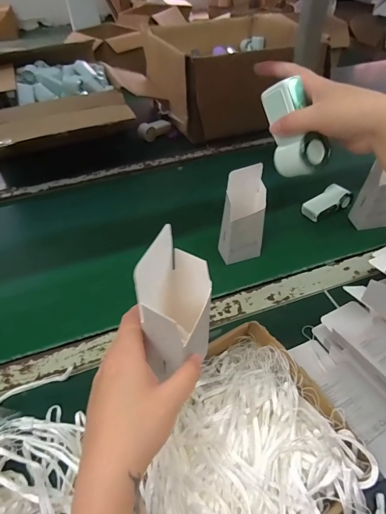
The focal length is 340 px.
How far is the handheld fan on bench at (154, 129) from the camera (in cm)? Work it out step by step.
Edge pixels: (138, 134), (171, 126)
Real size ≈ 8.9 cm
Size in the image = √((171 - 138)² + (134 - 126)²) = 34 px
Distance from the camera = focal length · real size / size in the image = 340 · 8.9 / 34 = 89.0 cm
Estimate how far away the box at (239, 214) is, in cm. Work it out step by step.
Edge pixels: (249, 165), (237, 262)
Real size ≈ 15.2 cm
Size in the image = √((249 - 237)² + (262 - 165)²) = 98 px
Distance from the camera = focal length · real size / size in the image = 340 · 15.2 / 98 = 52.7 cm
